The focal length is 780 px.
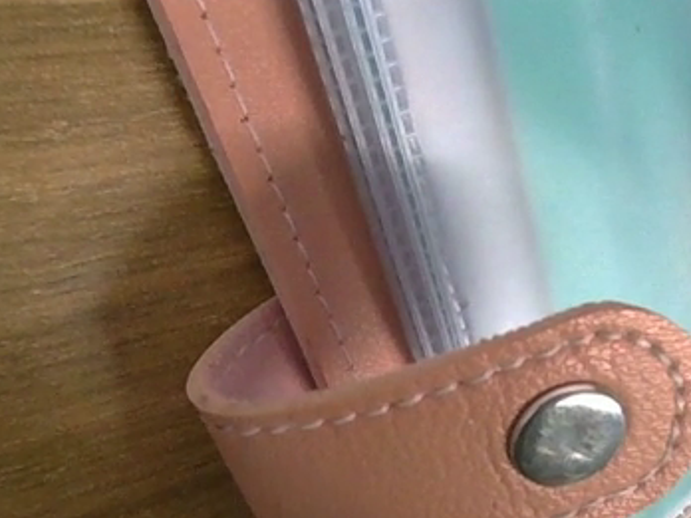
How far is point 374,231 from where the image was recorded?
0.238ft

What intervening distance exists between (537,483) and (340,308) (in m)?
0.025

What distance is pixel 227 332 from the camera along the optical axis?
2.97 inches

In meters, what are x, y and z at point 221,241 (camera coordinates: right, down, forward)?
(-0.012, -0.002, 0.076)

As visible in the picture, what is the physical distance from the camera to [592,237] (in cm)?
8.4

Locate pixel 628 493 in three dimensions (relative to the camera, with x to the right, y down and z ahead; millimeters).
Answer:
(24, 20, 63)

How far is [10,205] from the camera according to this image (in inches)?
2.58

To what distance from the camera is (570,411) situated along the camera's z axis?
59mm

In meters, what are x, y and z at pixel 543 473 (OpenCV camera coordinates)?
(0.016, 0.017, 0.061)

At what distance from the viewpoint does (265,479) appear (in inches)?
2.52

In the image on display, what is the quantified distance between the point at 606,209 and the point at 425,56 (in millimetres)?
29

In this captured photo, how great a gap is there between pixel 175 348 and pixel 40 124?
0.023 m

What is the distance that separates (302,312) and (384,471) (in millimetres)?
19

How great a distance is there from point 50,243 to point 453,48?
3.8cm

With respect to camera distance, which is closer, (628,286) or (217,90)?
(217,90)

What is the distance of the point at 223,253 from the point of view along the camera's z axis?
0.250 feet

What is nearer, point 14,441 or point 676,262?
point 14,441

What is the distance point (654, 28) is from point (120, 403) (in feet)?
0.220

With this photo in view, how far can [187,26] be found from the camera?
6.5 centimetres

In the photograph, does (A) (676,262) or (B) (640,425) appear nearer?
(B) (640,425)

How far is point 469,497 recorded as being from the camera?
0.062 m
